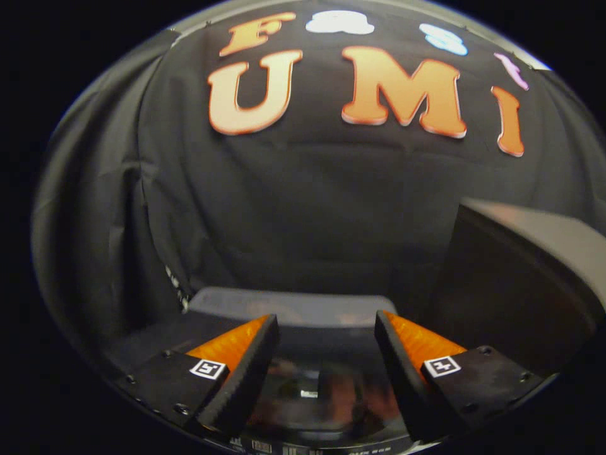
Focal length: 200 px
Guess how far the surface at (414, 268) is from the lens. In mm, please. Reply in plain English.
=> In this image, the depth of the surface at (414, 268) is roughly 394 mm.
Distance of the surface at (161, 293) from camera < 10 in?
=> No.
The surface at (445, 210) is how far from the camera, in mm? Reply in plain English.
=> Relative to the camera, the surface at (445, 210) sits at a depth of 338 mm.
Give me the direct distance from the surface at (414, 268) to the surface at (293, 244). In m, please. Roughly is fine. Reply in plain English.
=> The straight-line distance between the surface at (414, 268) and the surface at (293, 244) is 0.27 m.
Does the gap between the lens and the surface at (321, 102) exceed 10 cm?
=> Yes.
